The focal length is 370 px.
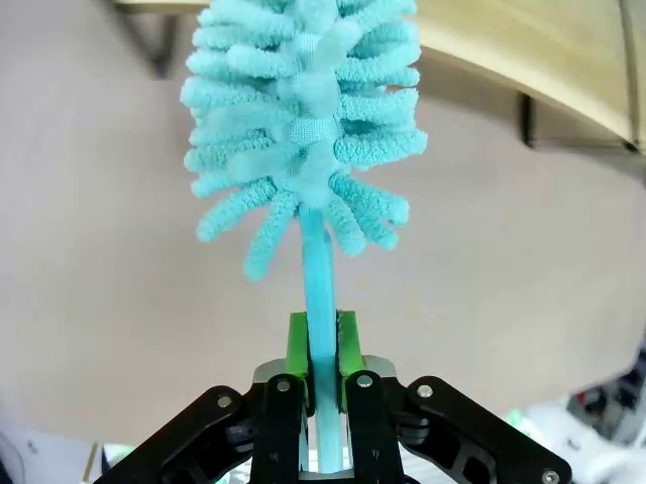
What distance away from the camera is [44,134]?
255 millimetres

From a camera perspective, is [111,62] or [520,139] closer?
[111,62]

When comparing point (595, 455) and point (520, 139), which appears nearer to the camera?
point (520, 139)

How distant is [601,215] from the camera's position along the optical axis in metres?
0.478

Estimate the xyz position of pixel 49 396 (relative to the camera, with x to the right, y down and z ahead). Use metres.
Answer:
(-0.307, 0.167, 0.304)

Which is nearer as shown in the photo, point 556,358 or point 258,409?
point 258,409

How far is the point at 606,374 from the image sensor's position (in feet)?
1.943

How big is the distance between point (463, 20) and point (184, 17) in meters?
0.241

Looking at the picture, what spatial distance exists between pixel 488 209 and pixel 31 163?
0.489 m

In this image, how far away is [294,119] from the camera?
0.105 meters

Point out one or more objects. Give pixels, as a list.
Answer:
- duster [304,112]

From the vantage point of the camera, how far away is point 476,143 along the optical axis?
382mm

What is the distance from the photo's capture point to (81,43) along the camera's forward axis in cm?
24.5

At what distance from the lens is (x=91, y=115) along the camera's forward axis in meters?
0.266

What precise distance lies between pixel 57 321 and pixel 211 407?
30.7 cm

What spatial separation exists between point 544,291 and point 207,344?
0.453 m

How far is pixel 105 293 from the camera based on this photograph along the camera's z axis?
304 mm

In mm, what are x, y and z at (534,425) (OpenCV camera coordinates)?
(481, 406, 674)
